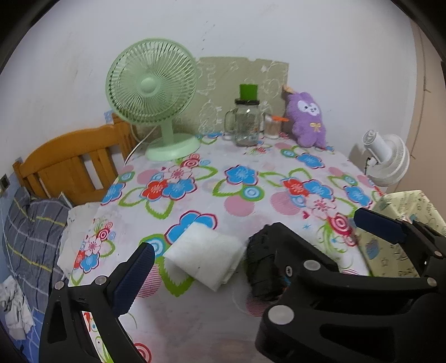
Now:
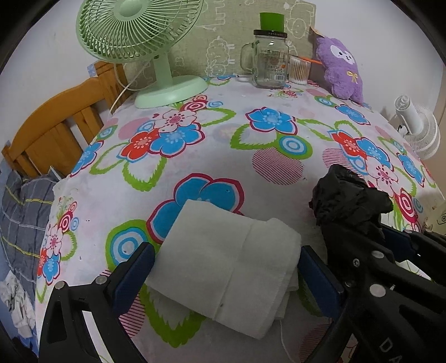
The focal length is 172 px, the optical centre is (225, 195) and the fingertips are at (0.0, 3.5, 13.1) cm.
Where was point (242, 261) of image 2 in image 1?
[211, 247]
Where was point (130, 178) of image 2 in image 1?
[151, 211]
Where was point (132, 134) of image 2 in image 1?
[148, 181]
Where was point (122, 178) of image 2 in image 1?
[146, 210]
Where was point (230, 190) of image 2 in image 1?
[210, 219]
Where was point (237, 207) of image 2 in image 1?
[214, 227]
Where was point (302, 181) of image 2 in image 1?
[252, 214]
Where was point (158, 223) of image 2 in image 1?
[170, 235]
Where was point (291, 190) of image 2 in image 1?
[245, 219]
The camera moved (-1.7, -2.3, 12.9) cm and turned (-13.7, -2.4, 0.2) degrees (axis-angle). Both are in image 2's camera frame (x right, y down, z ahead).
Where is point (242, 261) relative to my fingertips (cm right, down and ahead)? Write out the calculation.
Match in image 1: (211, 247)
Lens distortion: small
With the camera's turn undone = (211, 247) rotated by (13.7, 2.4, -0.2) degrees = (219, 204)
Disparity in y = 204 − 261 = -57 px
Pixels from centre = 204 − 195 = 9 px
Depth = (focal length × move down − pixels from centre × move ahead) / disparity = (172 × (-2.3) − 9 × 12.9) / (-57) = (-395.6 − 116.1) / (-57) = -511.7 / (-57) = 9.0 cm
Right of the camera ≈ 1.0 cm
Down from the camera ≈ 3.6 cm
Offset = (right, down, depth) − fingertips = (1.0, 3.6, 9.0) − (0.0, 3.5, 13.1) = (1.0, 0.1, -4.1) cm
If I closed now, would that point be between the fingertips? maybe
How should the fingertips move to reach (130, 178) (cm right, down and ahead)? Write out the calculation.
Match in image 1: (151, 211)
Lens distortion: too large to triangulate
Estimated depth ≈ 17.2 cm
Right of the camera ≈ -10.7 cm
Down from the camera ≈ -1.9 cm
Offset = (right, down, depth) − fingertips = (-10.7, -1.9, 17.2) − (0.0, 3.5, 13.1) = (-10.7, -5.4, 4.1) cm
If I closed now, would that point be between the fingertips? no
